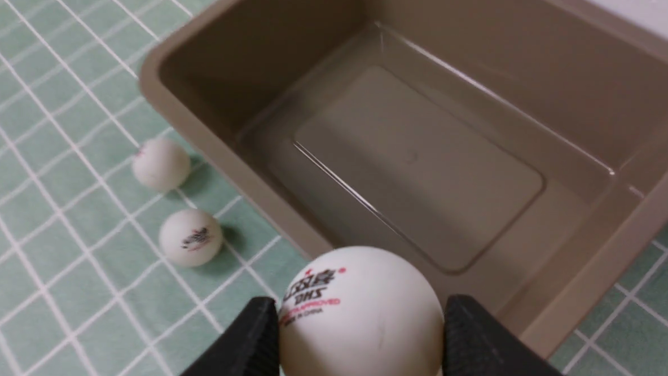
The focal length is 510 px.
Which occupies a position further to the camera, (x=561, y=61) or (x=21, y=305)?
(x=21, y=305)

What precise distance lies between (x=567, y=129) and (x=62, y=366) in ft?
1.259

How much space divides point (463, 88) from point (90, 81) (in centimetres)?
33.6

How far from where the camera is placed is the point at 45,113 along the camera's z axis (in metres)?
0.471

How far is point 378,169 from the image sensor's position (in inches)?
15.03

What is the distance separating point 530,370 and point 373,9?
0.406 m

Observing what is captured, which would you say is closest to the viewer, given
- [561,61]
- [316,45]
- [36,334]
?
[561,61]

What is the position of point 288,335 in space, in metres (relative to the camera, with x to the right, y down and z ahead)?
(-0.009, 0.031, 0.106)

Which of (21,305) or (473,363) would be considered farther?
(21,305)

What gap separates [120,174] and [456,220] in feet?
0.884

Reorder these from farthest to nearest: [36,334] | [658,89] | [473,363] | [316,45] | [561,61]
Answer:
[316,45], [36,334], [561,61], [658,89], [473,363]

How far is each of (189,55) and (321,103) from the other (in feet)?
0.366

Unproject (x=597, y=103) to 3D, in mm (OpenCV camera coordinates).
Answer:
(169, -54, 328)

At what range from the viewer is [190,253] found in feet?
1.120

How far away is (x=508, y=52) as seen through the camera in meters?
0.361

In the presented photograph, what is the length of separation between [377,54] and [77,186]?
0.270 meters

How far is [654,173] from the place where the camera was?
29.3cm

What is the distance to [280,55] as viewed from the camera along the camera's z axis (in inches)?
16.25

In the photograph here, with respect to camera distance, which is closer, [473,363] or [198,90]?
[473,363]

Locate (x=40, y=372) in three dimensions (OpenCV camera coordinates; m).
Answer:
(-0.198, 0.125, 0.347)

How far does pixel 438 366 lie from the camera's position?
10.8 cm

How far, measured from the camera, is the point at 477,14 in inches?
14.26

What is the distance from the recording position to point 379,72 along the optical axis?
1.409ft
